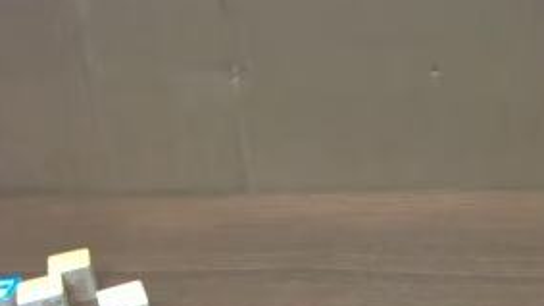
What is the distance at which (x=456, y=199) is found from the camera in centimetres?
58.9

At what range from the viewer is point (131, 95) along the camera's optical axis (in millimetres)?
655

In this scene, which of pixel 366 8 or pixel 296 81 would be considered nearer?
pixel 366 8

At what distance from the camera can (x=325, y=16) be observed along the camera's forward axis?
0.585 m

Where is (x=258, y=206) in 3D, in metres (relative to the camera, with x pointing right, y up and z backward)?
(-0.011, -0.054, -0.624)

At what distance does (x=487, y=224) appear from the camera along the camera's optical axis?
0.534 metres

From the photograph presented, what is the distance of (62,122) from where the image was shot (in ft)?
2.245

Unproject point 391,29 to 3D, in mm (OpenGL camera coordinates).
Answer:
(111, 112, -575)

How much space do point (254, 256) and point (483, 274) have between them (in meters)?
0.190

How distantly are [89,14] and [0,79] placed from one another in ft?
0.418

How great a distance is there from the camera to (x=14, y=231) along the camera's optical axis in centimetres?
63.0

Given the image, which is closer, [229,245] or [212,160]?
[229,245]

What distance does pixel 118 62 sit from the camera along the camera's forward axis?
646 millimetres

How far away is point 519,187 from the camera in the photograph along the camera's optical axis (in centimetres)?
59.7

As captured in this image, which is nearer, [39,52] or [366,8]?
[366,8]

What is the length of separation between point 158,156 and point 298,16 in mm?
210

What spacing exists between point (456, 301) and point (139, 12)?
39.8cm
